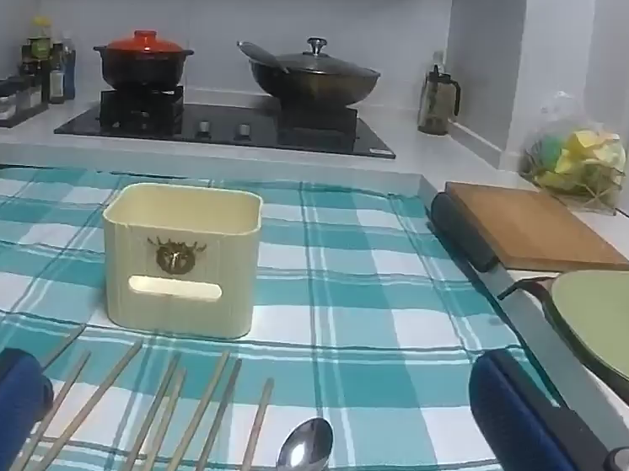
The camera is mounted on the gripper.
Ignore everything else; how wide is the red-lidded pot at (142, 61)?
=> That'd be about 20.5 centimetres.
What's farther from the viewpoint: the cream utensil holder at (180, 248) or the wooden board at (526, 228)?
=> That's the wooden board.
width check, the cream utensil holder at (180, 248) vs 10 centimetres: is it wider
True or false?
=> true
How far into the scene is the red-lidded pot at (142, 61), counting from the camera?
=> 117.1 centimetres from the camera.
